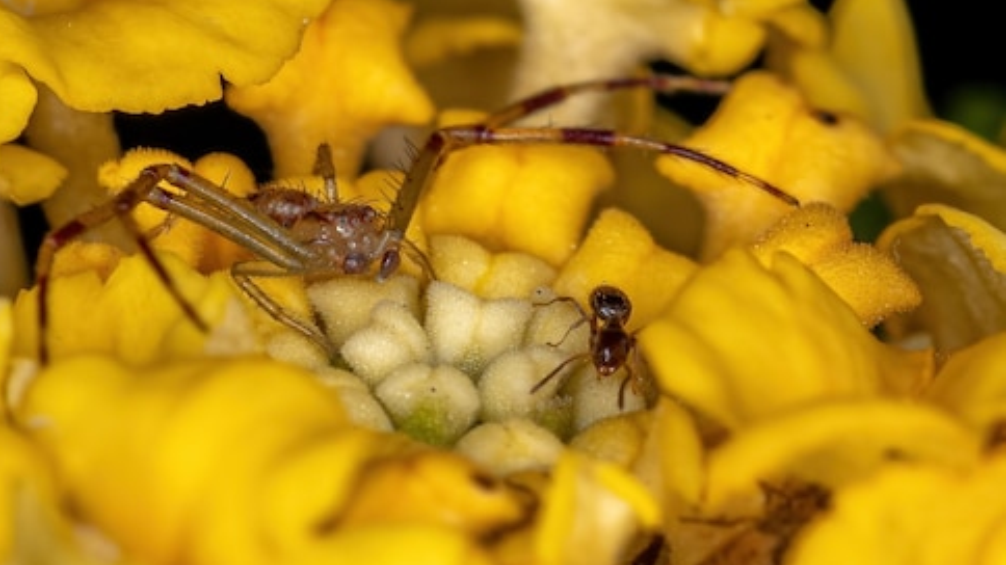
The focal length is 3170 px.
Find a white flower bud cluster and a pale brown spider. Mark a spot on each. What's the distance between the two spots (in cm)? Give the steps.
White flower bud cluster: pixel (462, 356), depth ≈ 7.2 cm
Pale brown spider: pixel (354, 225), depth ≈ 7.8 cm
Difference across the image ≈ 0.4 cm
Depth difference = 7.8 - 7.2 = 0.6 cm
Straight-line distance = √(difference across the image² + depth difference²) = √(0.4² + 0.6²) = 0.7 cm
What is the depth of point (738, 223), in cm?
7.9
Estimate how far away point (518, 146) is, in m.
0.079
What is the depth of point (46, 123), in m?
0.079
